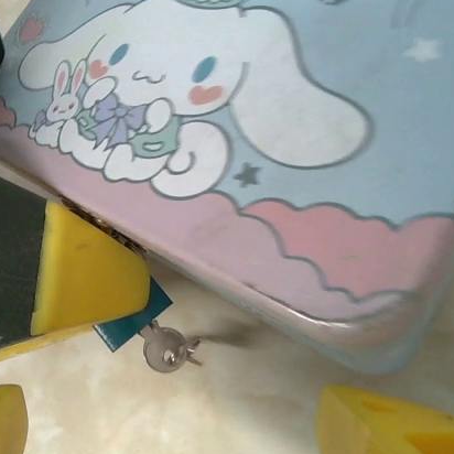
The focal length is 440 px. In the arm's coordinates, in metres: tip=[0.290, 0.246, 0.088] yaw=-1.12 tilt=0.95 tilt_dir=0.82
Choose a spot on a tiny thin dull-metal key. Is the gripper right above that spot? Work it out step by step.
Tiny thin dull-metal key: pixel (180, 350)
Going straight down, the gripper lands at: (266, 415)
Error right in the image ≈ -0.028 m
Error up in the image ≈ 0.023 m
Image right, in the arm's axes = (cos(yaw), sin(yaw)) = (cos(-1.12), sin(-1.12)) = (0.436, -0.900)
Image up, in the arm's axes = (-sin(yaw), cos(yaw)) = (0.900, 0.436)
Move = error right × image right + error up × image up = -0.028 × (0.436, -0.900) + 0.023 × (0.900, 0.436) = (0.008, 0.035) m
Target = tip + move = (0.290, 0.246) + (0.008, 0.035) = (0.298, 0.281) m
Length of the move = √(0.008² + 0.035²) = 0.036 m
Lined up (within 0.02 m)? 0.036 ≥ 0.02, so no
